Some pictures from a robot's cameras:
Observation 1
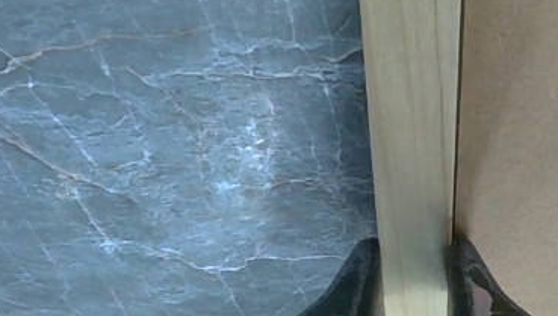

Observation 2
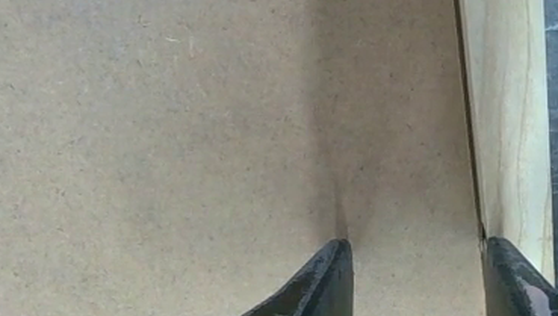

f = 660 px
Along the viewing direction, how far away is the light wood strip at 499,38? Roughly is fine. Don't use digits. One hundred twenty-six millimetres.
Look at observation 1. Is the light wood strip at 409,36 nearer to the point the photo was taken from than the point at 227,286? Yes.
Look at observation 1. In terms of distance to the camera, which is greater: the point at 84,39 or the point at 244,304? The point at 244,304.
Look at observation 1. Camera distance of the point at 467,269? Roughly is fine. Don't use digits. One hundred fifteen millimetres.
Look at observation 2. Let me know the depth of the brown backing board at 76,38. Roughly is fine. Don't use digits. One hundred thirty-one millimetres.
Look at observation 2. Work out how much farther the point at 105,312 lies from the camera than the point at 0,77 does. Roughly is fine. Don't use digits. Twenty-one millimetres.
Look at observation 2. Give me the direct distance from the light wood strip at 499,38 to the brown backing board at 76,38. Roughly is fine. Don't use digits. Eighty millimetres.
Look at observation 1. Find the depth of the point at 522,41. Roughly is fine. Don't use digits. One hundred eleven millimetres.
